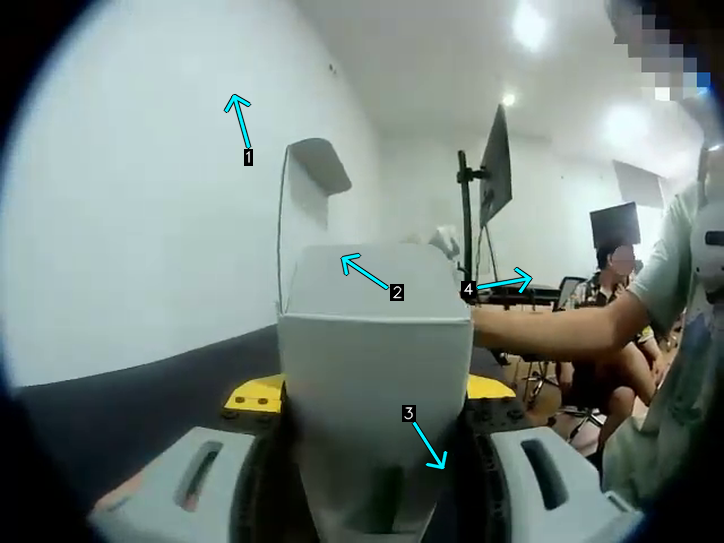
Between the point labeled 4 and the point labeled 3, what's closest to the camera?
The point labeled 3.

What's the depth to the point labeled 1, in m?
Approximately 0.532 m.

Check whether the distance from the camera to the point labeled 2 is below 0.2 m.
Yes.

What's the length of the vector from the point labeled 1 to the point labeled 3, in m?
~0.925 m

